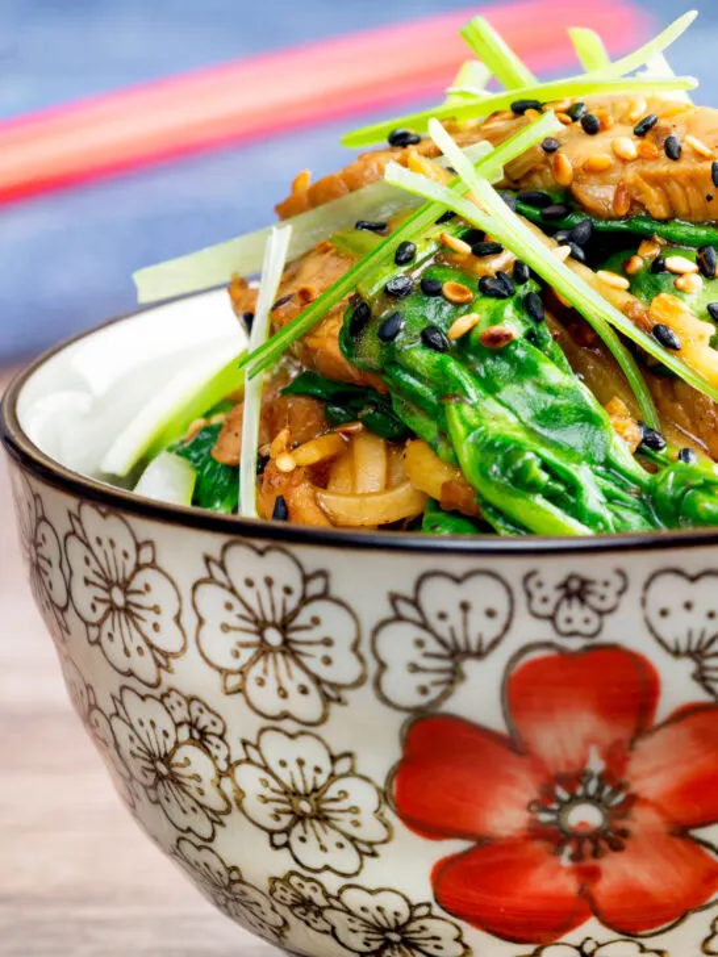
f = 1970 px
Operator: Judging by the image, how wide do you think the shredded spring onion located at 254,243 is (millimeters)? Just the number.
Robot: 4
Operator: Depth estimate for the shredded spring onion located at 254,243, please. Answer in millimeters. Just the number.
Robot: 223
